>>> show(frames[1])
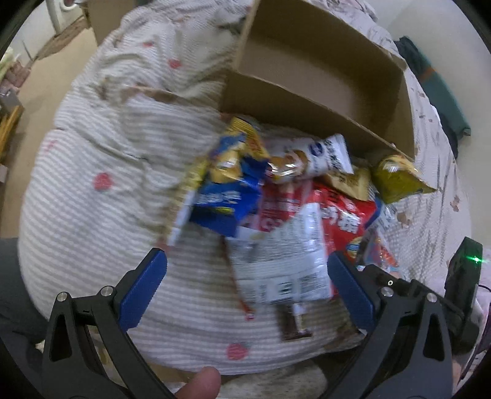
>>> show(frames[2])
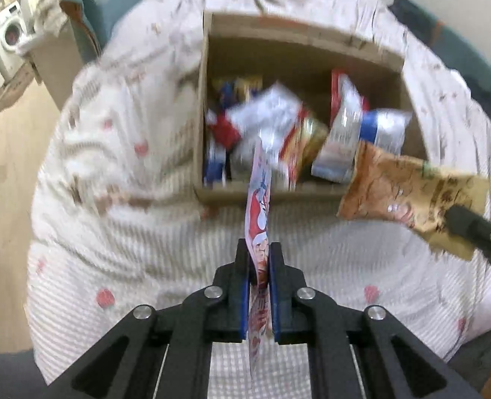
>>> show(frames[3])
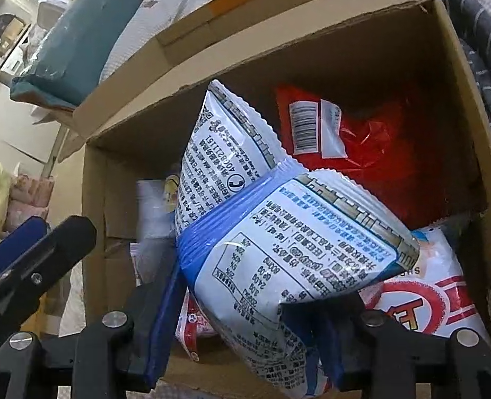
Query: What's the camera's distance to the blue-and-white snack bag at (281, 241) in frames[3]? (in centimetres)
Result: 8.5cm.
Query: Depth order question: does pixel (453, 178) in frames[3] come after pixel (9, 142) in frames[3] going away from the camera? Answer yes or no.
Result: No.
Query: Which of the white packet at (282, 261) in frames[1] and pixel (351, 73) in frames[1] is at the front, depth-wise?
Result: The white packet at (282, 261) in frames[1].
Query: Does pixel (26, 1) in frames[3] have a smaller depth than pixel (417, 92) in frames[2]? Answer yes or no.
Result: No.
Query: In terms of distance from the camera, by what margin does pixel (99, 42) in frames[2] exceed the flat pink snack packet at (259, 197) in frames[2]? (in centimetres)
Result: 20.0cm.
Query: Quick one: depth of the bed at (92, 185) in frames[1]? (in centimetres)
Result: 14.6cm.
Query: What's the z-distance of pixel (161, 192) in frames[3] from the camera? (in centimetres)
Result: 27.1cm.
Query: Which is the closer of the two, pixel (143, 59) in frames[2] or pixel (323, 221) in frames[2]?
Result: Pixel (323, 221) in frames[2].
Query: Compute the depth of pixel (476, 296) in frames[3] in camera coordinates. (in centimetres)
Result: 13.8cm.
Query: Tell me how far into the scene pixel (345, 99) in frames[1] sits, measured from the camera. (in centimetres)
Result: 26.5cm.
